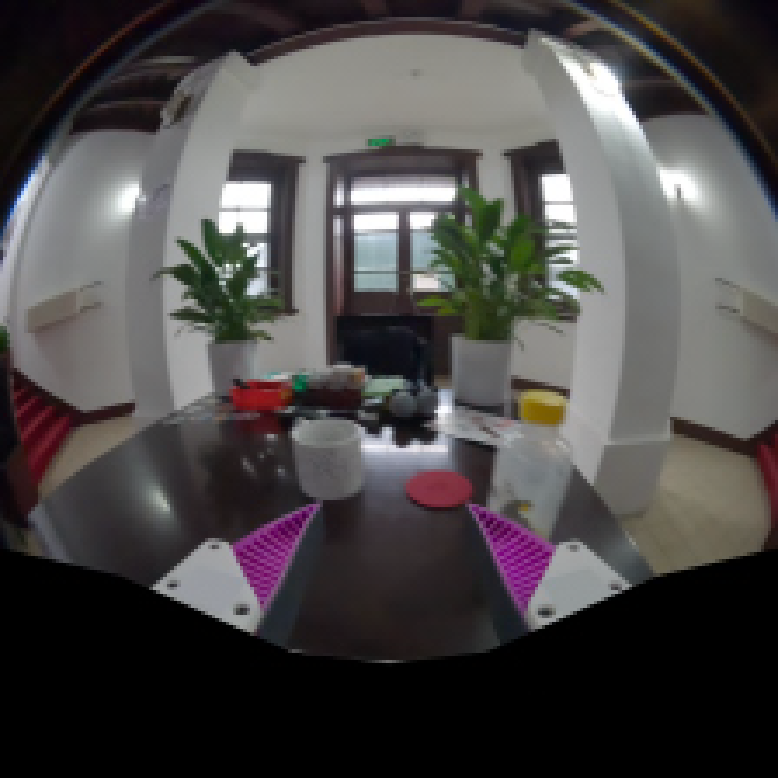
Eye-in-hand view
- quick one: x, y, z of the white cup from the camera in cm? axes x forward, y right, z down.
= [34.4, -7.2, 8.0]
- in camera coordinates (x forward, y right, z down), what is the position of the red coaster-like disc? use cm.
= [37.9, 6.5, 13.5]
